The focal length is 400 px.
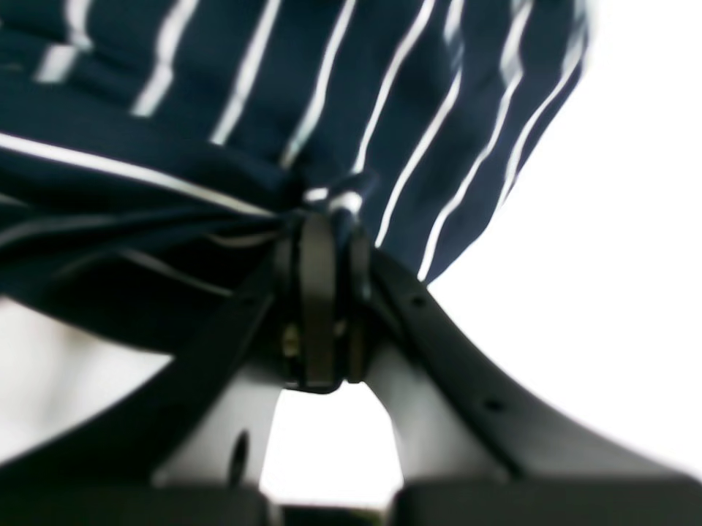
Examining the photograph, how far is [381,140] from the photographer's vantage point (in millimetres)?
151

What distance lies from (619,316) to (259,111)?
9.31 inches

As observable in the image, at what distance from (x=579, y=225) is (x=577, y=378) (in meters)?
0.097

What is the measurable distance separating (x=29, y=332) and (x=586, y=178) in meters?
0.254

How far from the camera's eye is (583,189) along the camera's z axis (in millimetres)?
210

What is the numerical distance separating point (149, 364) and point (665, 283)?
0.288 metres

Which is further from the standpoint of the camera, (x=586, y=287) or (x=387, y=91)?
(x=586, y=287)

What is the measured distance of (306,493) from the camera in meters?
0.200

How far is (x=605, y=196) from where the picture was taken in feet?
0.707

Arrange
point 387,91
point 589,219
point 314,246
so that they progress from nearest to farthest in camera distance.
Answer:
1. point 314,246
2. point 387,91
3. point 589,219

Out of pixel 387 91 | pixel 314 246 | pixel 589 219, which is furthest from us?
pixel 589 219

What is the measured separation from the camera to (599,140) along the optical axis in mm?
204

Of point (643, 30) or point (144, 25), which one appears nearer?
point (144, 25)

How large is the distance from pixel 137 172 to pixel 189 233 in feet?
0.077

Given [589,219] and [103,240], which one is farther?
[589,219]

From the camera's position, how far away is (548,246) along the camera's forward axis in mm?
212

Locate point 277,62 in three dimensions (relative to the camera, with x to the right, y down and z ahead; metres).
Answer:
(-0.024, -0.066, 0.131)

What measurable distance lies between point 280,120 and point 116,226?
6.3 cm

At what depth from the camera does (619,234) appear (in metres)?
0.227

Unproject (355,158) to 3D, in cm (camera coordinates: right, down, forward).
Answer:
(0.1, -3.9, 14.8)

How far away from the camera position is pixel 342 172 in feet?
0.481

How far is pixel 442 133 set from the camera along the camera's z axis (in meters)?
0.159

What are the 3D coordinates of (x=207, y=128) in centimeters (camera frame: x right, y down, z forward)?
(-4.7, -4.3, 12.7)
